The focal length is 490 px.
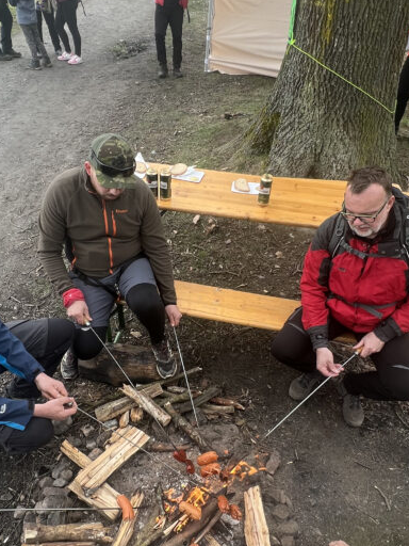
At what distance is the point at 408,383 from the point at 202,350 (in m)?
1.80

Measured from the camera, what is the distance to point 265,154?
652 centimetres

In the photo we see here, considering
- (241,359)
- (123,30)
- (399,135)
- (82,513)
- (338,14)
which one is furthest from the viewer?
(123,30)

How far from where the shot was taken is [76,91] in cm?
1033

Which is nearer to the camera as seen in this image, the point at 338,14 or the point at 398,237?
the point at 398,237

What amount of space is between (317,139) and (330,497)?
4016 mm

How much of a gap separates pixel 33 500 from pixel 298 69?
17.2 feet

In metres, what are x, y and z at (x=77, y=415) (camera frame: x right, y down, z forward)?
(-1.01, 1.14, 3.77)

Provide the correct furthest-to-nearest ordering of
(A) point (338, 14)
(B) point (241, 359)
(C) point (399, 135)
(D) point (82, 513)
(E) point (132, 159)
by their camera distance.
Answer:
(C) point (399, 135), (A) point (338, 14), (B) point (241, 359), (E) point (132, 159), (D) point (82, 513)

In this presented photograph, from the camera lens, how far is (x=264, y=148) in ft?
21.5

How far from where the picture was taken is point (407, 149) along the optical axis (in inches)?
311

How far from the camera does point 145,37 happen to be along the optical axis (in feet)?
45.6

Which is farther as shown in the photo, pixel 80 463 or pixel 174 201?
pixel 174 201

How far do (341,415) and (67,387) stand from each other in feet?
7.65

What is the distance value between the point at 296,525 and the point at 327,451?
721 millimetres

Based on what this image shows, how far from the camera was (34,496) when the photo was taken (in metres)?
3.21

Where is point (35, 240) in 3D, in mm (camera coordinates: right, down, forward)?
(-2061, -369, 5988)

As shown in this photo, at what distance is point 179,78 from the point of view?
1104 centimetres

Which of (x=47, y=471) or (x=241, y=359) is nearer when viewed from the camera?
(x=47, y=471)

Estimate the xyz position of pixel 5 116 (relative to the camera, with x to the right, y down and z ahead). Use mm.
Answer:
(-3627, -2795, 9169)

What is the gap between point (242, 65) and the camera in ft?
36.6

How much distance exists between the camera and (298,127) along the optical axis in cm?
595

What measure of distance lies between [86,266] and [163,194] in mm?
1160
